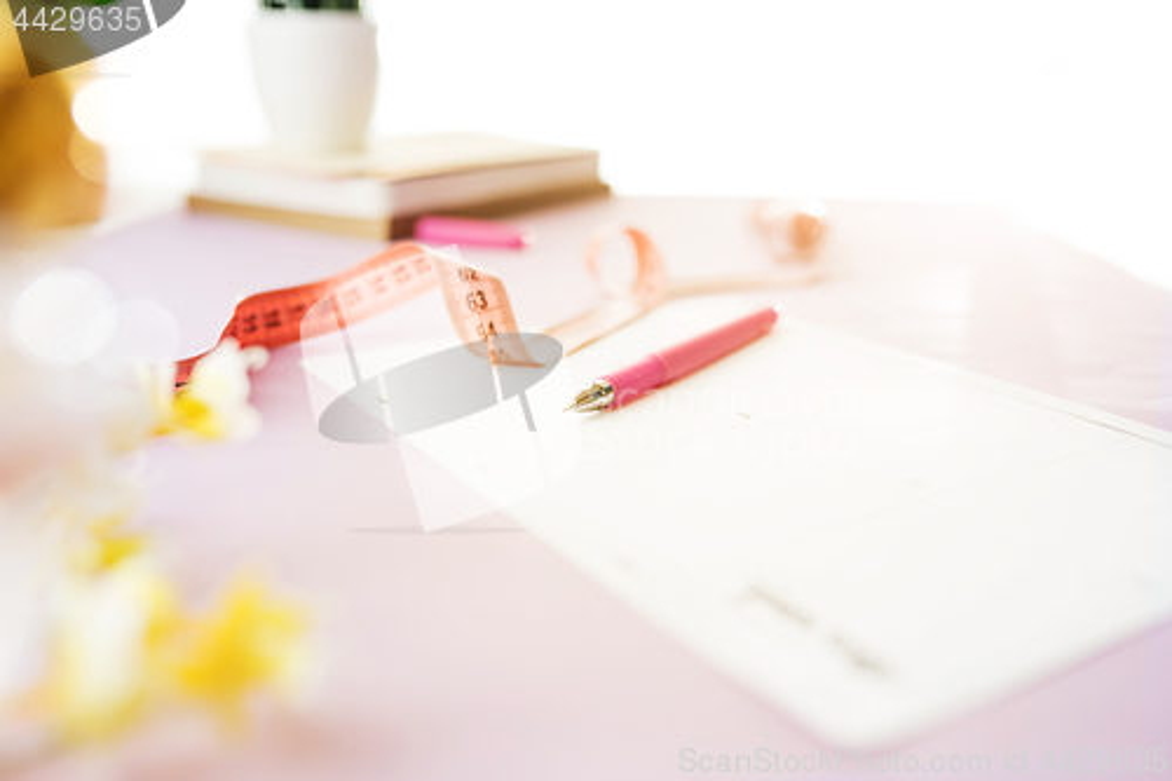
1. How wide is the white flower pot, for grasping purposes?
0.093 meters
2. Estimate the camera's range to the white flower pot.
0.849 meters
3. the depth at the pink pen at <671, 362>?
0.530 meters
